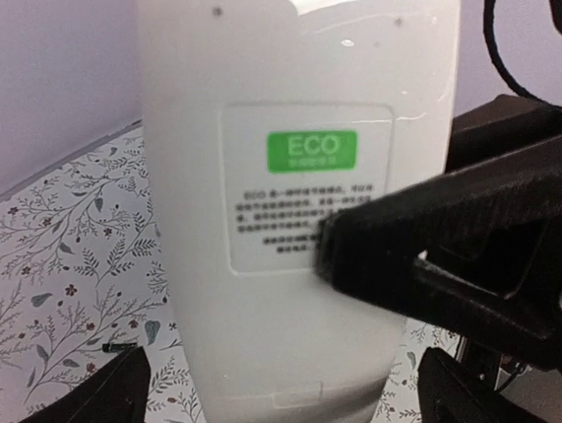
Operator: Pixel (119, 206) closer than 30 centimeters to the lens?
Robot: no
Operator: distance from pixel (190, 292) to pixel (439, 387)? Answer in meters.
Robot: 0.073 meters
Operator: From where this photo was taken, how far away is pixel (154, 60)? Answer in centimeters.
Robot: 4.6 centimeters
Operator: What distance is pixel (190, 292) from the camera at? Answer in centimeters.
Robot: 6.5 centimeters
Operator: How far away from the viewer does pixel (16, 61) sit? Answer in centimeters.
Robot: 36.0 centimeters
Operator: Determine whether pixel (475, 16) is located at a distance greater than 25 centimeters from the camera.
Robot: yes
